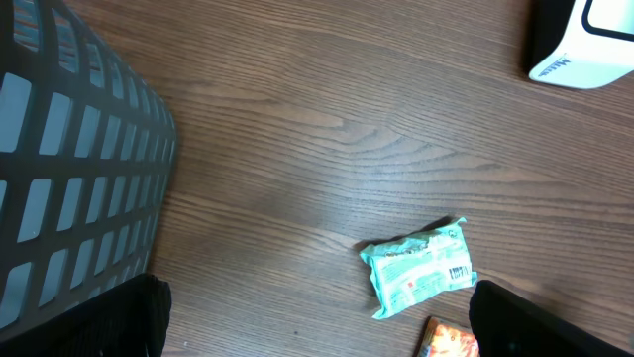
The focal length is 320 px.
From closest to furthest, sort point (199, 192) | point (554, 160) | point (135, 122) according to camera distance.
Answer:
point (135, 122) → point (199, 192) → point (554, 160)

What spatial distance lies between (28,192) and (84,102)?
4.7 centimetres

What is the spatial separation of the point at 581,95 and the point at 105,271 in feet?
1.656

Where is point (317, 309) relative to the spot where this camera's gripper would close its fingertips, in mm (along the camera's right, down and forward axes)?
(0, 109, 258)

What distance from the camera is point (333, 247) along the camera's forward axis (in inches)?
13.92

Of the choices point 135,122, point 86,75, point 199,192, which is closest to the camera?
point 86,75

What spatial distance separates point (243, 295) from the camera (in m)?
0.347

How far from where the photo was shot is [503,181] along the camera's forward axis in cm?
36.8

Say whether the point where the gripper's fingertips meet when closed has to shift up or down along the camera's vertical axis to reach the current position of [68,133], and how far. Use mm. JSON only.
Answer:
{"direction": "up", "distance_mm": 54}

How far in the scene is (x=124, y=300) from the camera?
78mm

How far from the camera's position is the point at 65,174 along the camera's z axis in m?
0.146

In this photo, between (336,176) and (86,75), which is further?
(336,176)

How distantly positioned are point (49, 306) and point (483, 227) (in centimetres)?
38.4

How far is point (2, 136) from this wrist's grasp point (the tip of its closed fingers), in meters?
0.119

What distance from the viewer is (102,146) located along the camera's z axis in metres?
0.172

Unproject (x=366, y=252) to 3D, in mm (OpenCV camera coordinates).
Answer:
(49, 75, 331)

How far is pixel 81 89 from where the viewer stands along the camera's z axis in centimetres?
14.5

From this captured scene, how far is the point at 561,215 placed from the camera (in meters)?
0.374

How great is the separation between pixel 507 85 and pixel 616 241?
0.748ft

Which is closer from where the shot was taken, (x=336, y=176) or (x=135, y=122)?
(x=135, y=122)

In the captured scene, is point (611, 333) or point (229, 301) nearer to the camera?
point (229, 301)

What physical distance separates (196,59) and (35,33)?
0.779ft

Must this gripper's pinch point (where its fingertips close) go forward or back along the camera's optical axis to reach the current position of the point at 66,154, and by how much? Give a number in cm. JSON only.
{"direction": "forward", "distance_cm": 4.8}

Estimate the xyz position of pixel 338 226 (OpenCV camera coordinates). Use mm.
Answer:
(22, 52, 354)

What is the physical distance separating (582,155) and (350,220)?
288 mm

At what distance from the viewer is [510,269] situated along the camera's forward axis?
36.9cm

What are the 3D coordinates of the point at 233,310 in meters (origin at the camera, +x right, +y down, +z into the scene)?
(-0.092, 0.142, 0.346)
